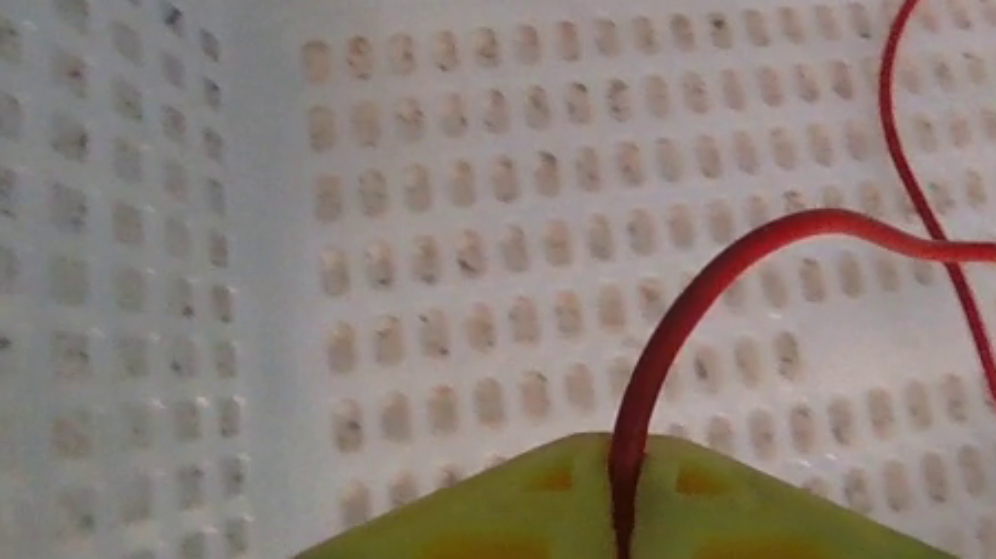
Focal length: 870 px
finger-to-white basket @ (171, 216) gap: 10.1 centimeters
